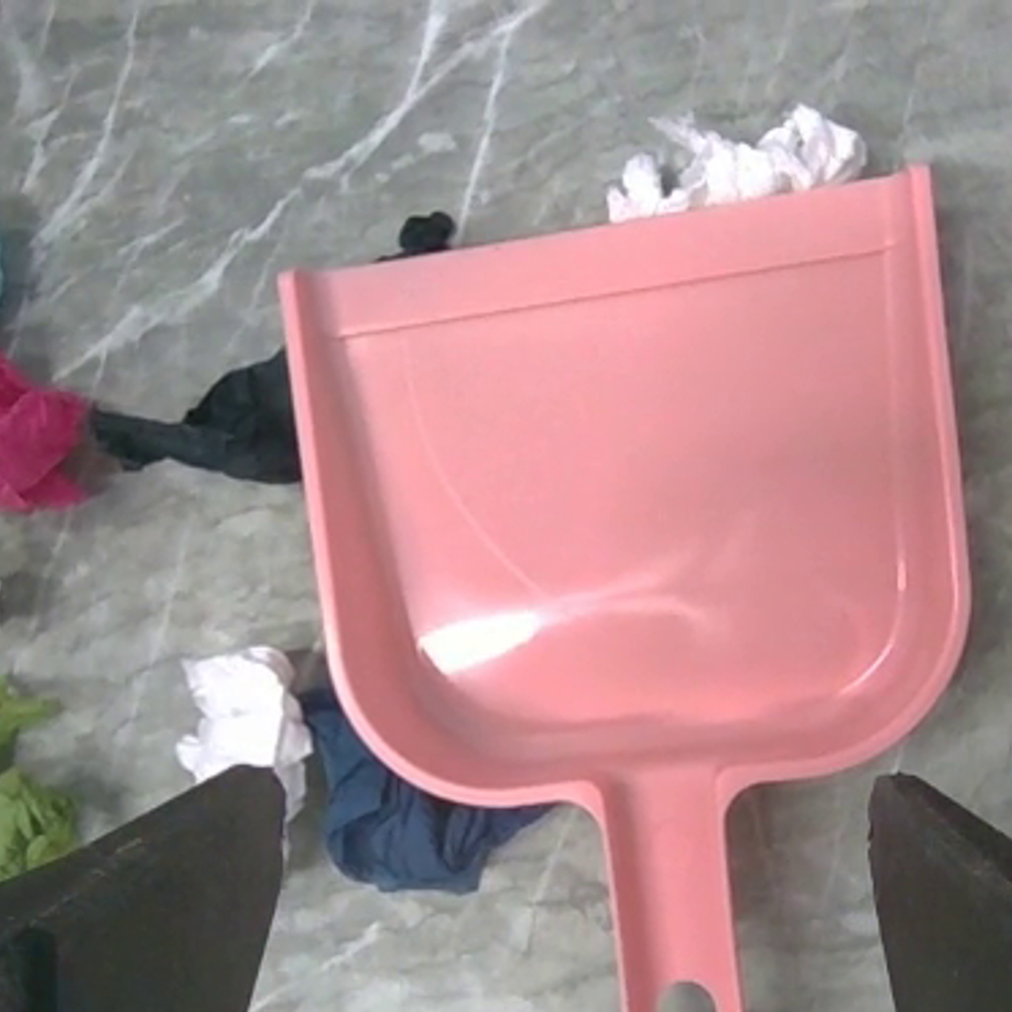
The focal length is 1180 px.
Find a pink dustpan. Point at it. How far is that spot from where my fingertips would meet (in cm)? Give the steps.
Where the fingertips would meet: pixel (568, 796), depth ≈ 14.9 cm
Pink dustpan: pixel (637, 491), depth ≈ 27.5 cm
Forward = object depth - fingertip depth = 27.5 - 14.9 = 12.6 cm
Right of the fingertips ≈ 1.1 cm
Down from the fingertips ≈ -5.5 cm
Total distance = √(forward² + right² + down²) = √(12.6² + 1.1² + (-5.5)²) = 13.8 cm
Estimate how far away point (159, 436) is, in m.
0.271
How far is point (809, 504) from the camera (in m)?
0.271
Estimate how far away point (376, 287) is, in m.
0.271
